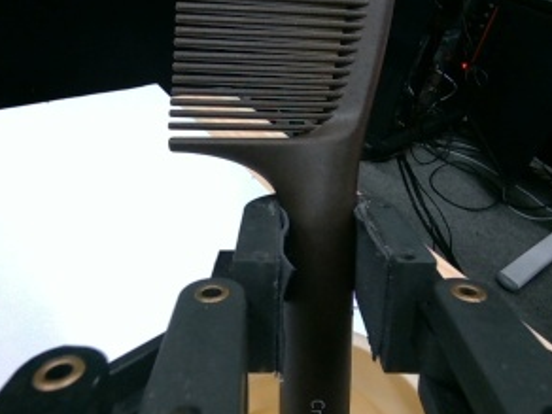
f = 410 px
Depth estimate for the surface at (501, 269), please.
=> roughly 48.8 in
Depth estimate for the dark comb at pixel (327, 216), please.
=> roughly 3.4 in
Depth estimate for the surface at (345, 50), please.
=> roughly 3.3 in
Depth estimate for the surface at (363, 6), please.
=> roughly 3.2 in
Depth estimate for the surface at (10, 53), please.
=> roughly 20.5 in
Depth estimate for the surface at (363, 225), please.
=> roughly 3.3 in
